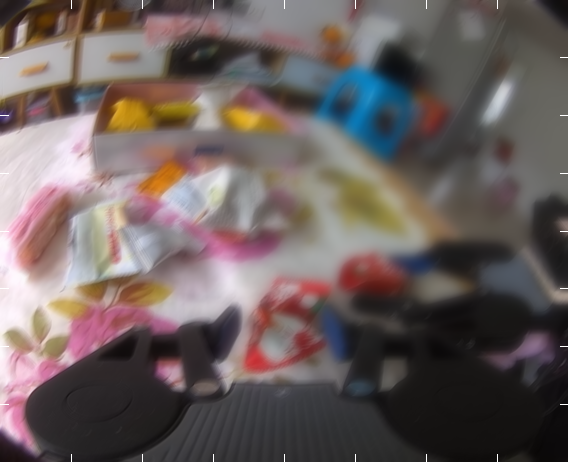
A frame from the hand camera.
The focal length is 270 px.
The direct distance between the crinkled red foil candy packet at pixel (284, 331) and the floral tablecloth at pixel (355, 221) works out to 19.9 cm.
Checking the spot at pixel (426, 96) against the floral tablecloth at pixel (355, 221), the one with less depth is the floral tablecloth at pixel (355, 221).
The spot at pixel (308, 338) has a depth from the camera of 13.6 cm.
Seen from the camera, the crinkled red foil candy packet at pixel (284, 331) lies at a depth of 13.6 cm.
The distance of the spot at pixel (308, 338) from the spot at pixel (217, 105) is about 36.1 cm.
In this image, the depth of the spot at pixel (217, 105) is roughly 35.5 cm.
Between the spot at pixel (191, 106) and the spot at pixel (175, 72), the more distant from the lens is the spot at pixel (175, 72).
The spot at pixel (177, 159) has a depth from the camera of 25.3 cm.
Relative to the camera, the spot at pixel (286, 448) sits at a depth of 4.1 cm.
